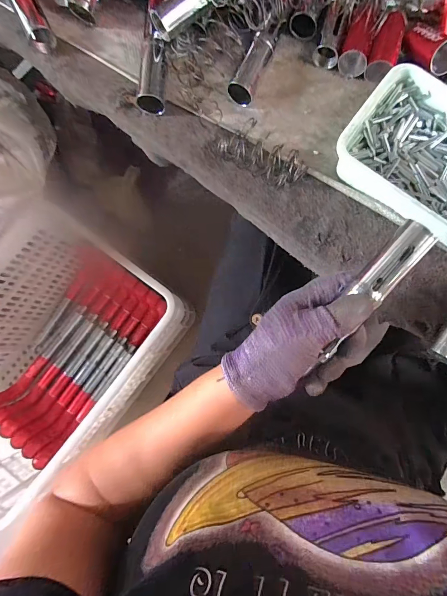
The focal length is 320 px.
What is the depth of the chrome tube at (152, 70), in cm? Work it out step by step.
Endpoints: (152, 34), (149, 114)
Real size ≈ 8.4 cm
Apparent size = √((152 - 149)² + (114 - 34)²) = 80 px
Distance = focal length · real size / apparent size = 320 · 8.4 / 80 = 33.6 cm
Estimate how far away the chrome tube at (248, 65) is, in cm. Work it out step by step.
Endpoints: (266, 35), (235, 103)
Real size ≈ 7.8 cm
Apparent size = √((266 - 235)² + (103 - 35)²) = 75 px
Distance = focal length · real size / apparent size = 320 · 7.8 / 75 = 33.3 cm
